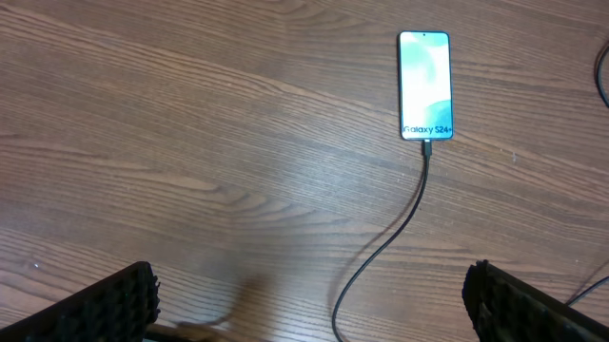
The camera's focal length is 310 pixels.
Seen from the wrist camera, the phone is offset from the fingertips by 17.0 centimeters right.
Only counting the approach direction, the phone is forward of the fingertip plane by 37.6 centimeters.
